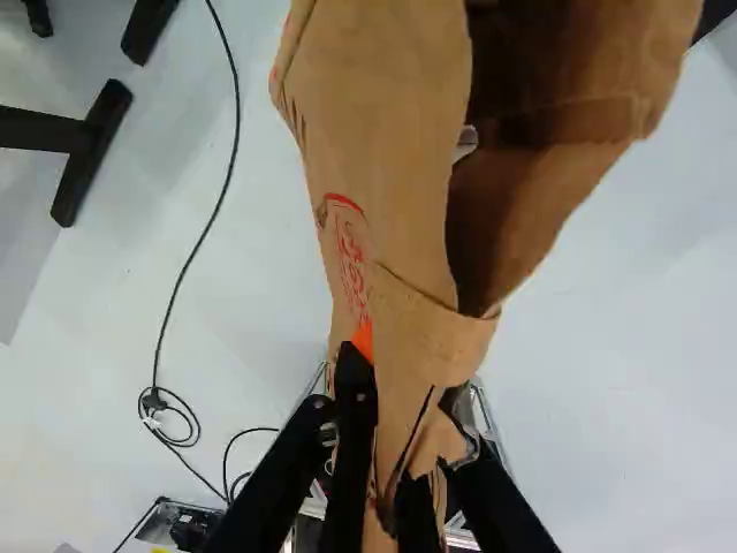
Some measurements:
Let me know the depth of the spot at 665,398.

36 in

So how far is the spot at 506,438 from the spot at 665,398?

22 in

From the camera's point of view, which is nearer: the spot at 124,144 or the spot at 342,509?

the spot at 342,509

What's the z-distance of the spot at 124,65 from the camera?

33 in

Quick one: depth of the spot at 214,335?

43 in

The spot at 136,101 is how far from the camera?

34 in

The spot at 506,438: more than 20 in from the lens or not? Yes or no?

yes

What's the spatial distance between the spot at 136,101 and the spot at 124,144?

6 in

